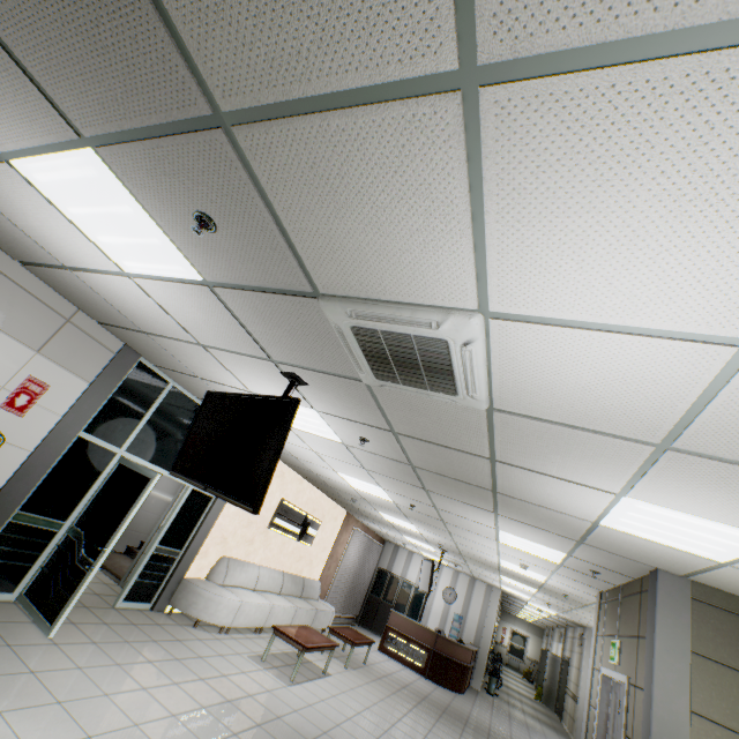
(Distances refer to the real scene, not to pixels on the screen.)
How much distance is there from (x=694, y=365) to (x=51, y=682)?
223 inches

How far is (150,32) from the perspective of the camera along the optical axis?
131 cm

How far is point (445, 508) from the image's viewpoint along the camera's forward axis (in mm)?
5988

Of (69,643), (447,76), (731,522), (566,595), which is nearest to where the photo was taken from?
(447,76)

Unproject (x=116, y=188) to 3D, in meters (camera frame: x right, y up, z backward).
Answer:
(-1.49, 1.06, -2.18)

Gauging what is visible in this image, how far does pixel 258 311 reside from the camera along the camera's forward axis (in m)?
2.77

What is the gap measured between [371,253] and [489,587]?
16.4 m

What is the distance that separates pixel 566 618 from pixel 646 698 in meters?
12.2

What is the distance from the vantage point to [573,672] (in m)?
14.0

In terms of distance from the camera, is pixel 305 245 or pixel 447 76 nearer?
pixel 447 76

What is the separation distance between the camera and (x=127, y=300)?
12.1 feet

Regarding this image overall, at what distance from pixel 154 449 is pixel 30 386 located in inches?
78.6

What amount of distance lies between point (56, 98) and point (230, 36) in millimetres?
1187

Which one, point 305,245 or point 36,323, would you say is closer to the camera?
point 305,245

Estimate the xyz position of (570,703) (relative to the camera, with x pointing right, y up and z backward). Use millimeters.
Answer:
(7281, -12079, -13352)

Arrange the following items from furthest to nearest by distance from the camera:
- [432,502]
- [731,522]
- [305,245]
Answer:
[432,502]
[731,522]
[305,245]

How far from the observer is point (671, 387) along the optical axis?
1746 millimetres

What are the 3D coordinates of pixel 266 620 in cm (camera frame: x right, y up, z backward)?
(-220, -535, -787)

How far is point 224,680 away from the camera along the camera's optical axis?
511cm

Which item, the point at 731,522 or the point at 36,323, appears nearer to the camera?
the point at 731,522

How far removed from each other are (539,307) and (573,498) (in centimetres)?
255

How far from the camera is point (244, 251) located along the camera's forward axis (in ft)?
7.19

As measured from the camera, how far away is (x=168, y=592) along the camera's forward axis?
656 cm
